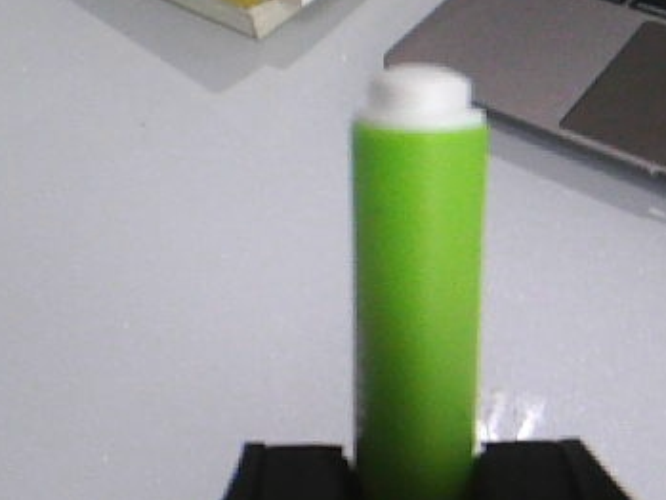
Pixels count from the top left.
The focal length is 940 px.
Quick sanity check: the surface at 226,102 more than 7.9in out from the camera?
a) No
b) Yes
b)
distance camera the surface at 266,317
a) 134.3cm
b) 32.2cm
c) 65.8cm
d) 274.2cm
b)
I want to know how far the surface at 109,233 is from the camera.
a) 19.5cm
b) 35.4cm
b)
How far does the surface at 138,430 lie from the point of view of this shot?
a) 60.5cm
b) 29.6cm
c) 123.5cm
b)
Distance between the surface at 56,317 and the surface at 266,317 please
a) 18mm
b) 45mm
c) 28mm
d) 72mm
d)
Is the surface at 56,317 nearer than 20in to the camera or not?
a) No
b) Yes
b)
